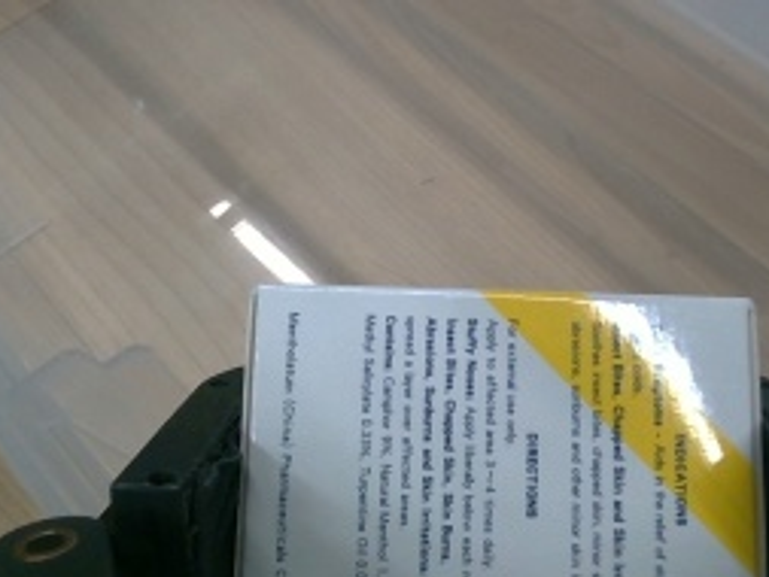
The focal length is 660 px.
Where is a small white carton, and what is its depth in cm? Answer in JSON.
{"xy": [503, 508], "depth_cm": 7.1}
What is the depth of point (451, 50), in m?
0.25
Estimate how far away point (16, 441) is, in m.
0.19
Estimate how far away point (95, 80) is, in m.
0.25
